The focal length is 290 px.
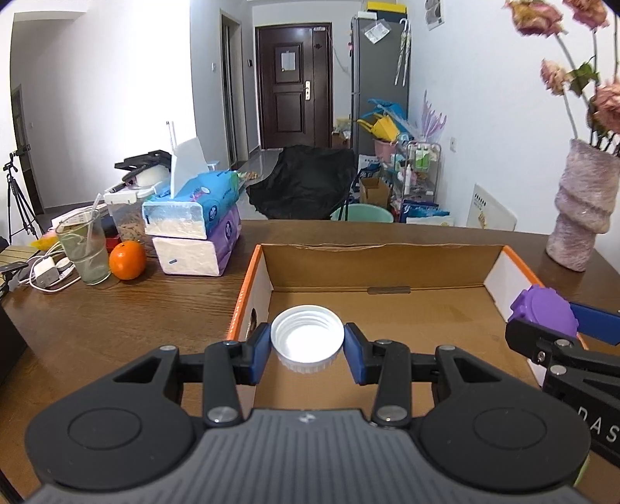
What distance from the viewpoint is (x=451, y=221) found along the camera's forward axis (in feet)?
5.20

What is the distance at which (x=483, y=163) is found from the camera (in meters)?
1.20

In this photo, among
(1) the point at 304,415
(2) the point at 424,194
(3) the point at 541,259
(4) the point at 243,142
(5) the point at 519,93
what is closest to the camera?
(1) the point at 304,415

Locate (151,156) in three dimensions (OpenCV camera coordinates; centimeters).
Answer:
(-24.4, -15.9, 38.3)

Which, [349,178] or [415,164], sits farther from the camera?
[415,164]

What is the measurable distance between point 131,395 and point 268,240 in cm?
43.5

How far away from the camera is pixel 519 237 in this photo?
1.635ft

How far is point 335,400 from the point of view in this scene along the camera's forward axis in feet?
0.79

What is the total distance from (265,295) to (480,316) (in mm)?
270

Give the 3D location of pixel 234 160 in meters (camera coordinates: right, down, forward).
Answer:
(-0.965, -1.279, 3.526)

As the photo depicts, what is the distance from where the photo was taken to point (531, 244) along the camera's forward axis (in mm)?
473

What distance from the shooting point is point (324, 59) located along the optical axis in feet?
12.02

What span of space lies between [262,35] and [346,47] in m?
1.31

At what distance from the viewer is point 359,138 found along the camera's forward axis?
2752 mm

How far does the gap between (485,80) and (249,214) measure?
76.69 inches

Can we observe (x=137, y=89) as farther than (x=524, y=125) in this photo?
Yes

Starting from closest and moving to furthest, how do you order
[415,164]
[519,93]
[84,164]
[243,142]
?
1. [519,93]
2. [415,164]
3. [84,164]
4. [243,142]

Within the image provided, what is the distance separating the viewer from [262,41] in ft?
11.60

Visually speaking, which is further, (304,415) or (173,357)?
(173,357)

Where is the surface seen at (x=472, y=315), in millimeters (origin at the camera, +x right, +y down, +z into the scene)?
(208, 72, 320)

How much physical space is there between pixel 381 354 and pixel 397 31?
3.08 m

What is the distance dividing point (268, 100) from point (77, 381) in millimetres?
4691

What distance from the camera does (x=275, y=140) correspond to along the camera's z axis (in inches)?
175.42
